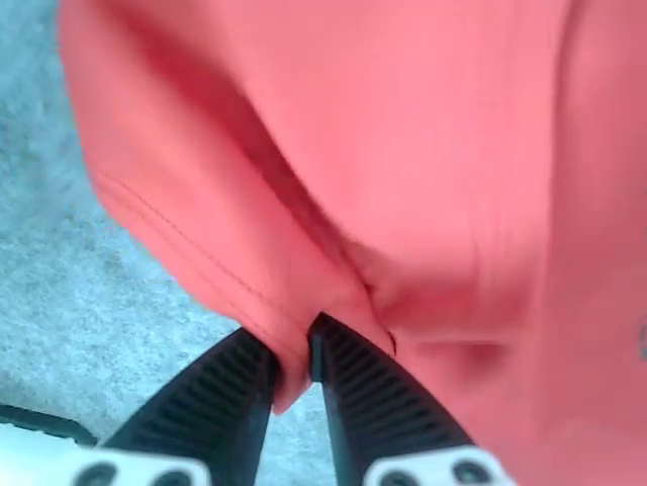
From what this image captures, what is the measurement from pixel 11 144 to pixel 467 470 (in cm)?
15.5

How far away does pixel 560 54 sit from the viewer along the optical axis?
4.47 inches

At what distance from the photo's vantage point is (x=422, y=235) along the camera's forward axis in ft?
0.452

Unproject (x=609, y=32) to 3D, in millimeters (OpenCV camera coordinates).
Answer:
(67, -51, 111)

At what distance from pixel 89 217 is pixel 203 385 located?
89mm

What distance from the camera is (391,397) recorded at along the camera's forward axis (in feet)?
0.308

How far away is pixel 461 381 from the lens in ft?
0.551

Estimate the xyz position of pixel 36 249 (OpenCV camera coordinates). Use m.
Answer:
(-0.107, 0.002, 0.165)

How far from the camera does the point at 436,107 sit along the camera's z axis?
12.2 centimetres

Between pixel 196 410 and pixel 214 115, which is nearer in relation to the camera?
pixel 196 410

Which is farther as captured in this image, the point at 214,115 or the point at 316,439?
the point at 316,439

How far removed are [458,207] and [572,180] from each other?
3.2 centimetres

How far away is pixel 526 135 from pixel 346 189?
5.1 cm

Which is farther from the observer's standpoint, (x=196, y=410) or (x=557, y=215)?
(x=557, y=215)

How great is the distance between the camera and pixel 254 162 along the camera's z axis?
12.9 centimetres

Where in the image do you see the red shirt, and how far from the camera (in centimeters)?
[424, 172], 13.0 centimeters

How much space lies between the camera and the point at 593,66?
114 millimetres

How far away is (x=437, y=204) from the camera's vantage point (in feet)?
0.439
